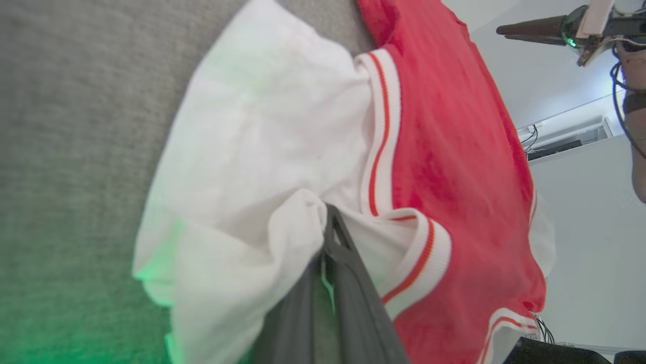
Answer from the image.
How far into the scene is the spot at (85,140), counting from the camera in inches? Approximately 2.1 in
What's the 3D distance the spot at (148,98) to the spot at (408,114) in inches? Approximately 4.5 in
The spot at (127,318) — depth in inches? Approximately 2.2 in
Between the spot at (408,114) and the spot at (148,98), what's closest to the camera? The spot at (148,98)
